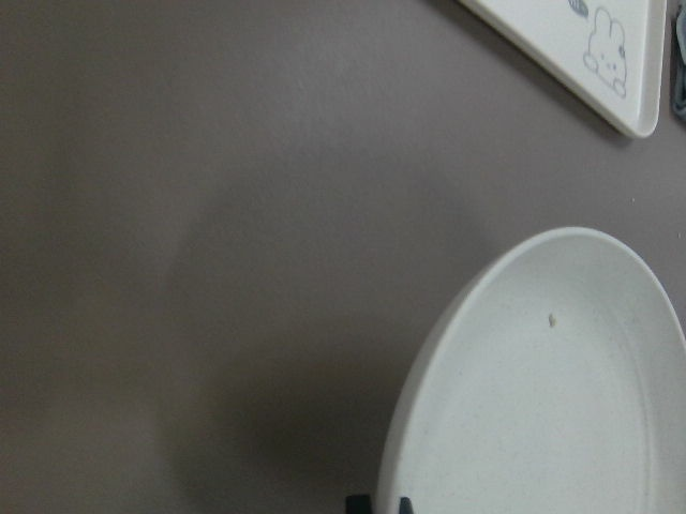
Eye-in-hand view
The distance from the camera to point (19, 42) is 0.170 m.
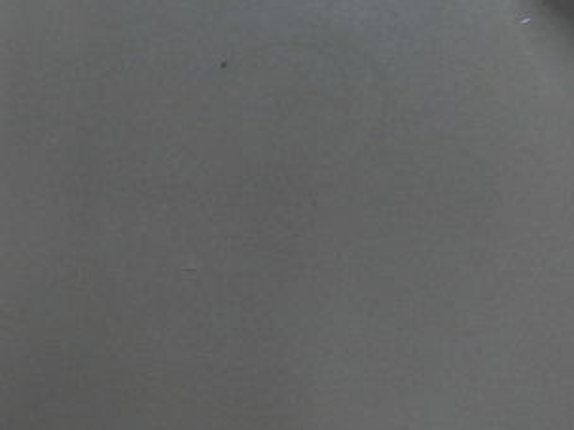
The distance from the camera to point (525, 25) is 0.403 m.
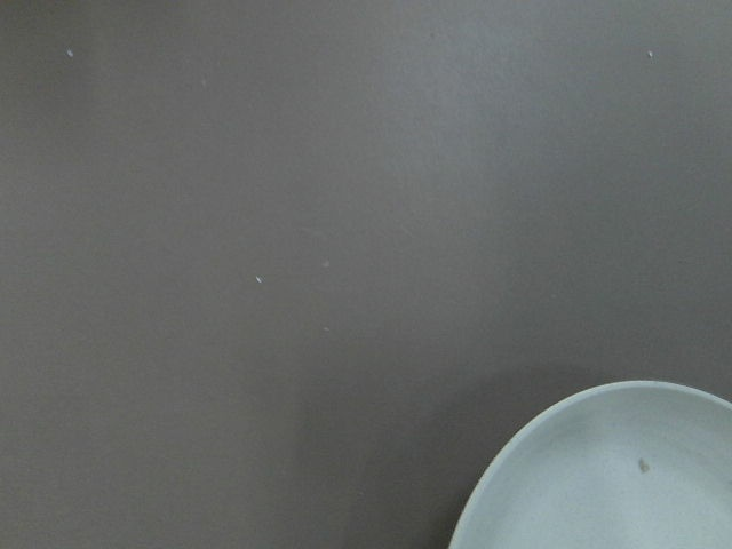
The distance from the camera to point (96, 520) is 0.187 m.
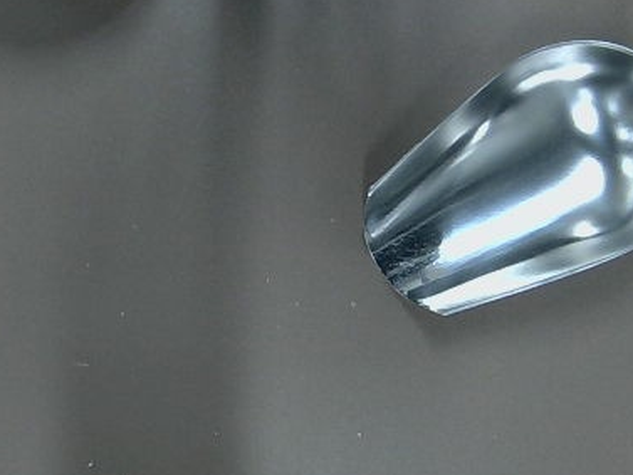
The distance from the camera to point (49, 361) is 0.382 m.
